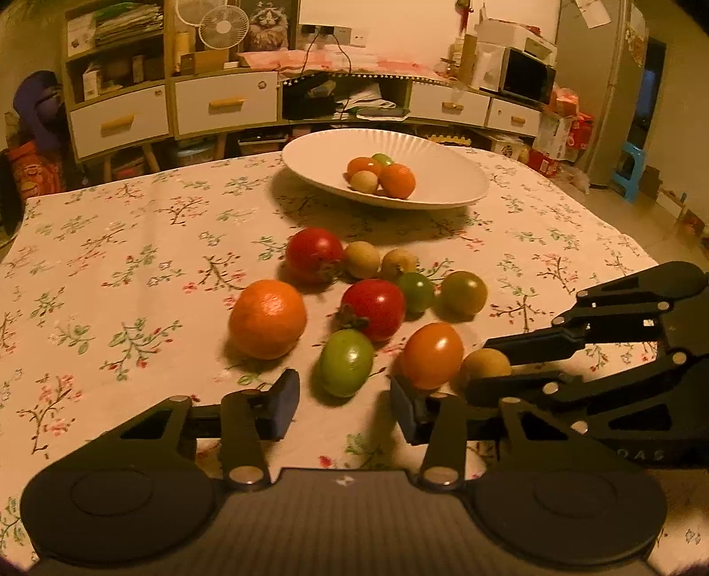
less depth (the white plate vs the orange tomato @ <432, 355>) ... the orange tomato
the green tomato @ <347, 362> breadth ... 1.0 inches
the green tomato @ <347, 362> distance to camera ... 6.1 inches
